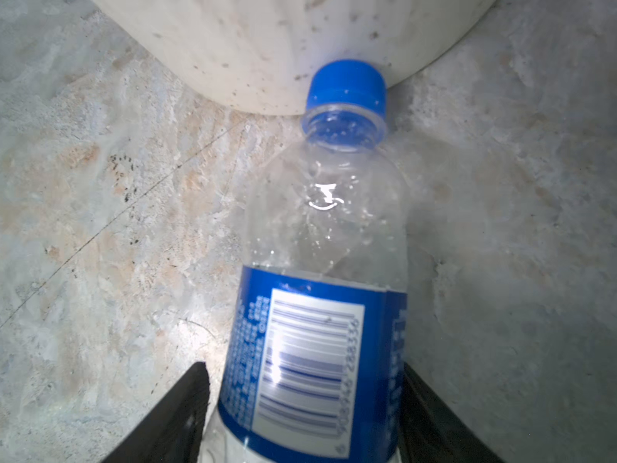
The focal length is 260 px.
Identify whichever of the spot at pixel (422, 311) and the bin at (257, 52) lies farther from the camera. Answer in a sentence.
Comparing the bin at (257, 52) and the spot at pixel (422, 311), the more distant object is the spot at pixel (422, 311).
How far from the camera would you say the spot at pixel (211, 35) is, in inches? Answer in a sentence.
Seen from the camera, the spot at pixel (211, 35) lies at a depth of 3.2 inches.
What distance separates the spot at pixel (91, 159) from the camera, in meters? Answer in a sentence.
In camera coordinates, the spot at pixel (91, 159) has a depth of 0.160 meters.
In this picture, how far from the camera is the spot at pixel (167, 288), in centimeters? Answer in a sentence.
The spot at pixel (167, 288) lies at roughly 13.8 centimeters from the camera.
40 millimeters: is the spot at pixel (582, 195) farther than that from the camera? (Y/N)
Y
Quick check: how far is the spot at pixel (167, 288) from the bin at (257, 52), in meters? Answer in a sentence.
The spot at pixel (167, 288) and the bin at (257, 52) sit about 0.116 meters from each other.
